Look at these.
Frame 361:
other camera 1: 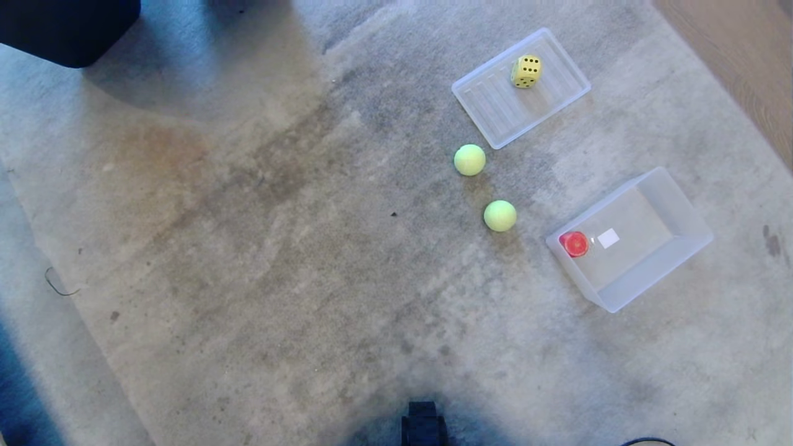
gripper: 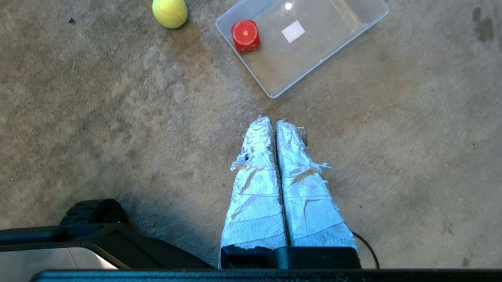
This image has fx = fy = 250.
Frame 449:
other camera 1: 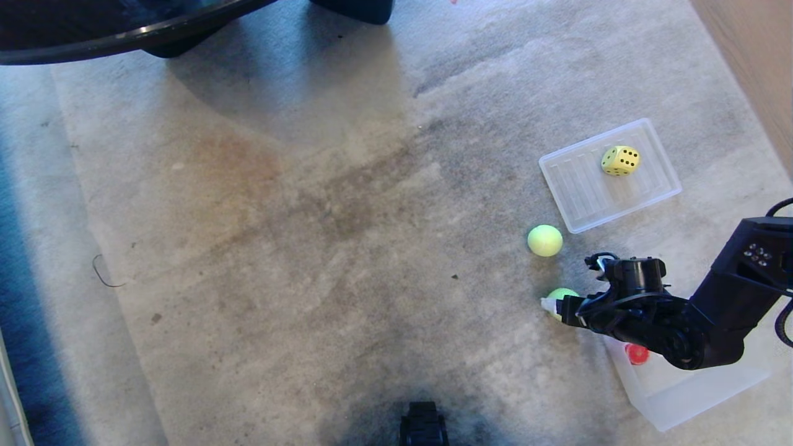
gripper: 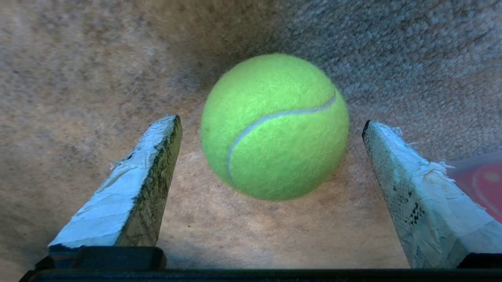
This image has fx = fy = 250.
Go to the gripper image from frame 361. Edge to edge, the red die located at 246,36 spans forty-nine millimetres.
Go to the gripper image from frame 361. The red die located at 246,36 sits four hundred eighty millimetres from the camera.
